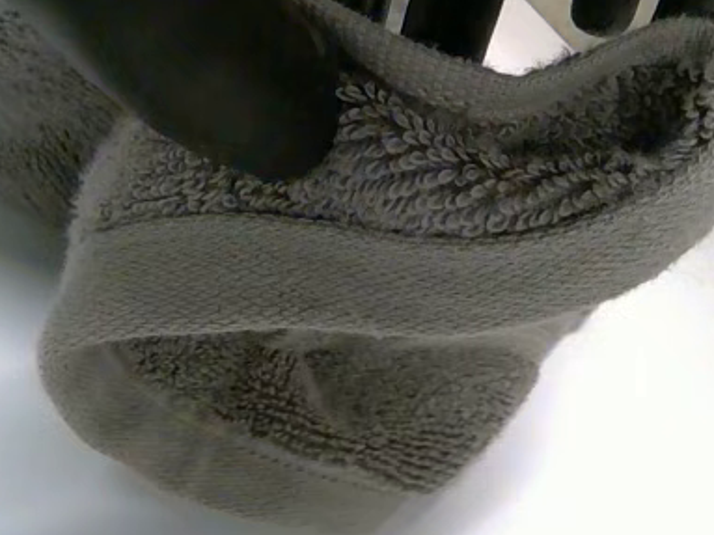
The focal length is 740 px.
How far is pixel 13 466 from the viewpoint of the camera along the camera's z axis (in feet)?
0.60

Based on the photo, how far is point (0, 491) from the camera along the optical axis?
179mm

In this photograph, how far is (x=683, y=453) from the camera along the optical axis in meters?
0.34

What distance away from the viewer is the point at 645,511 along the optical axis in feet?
1.00

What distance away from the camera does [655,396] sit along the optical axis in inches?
14.38
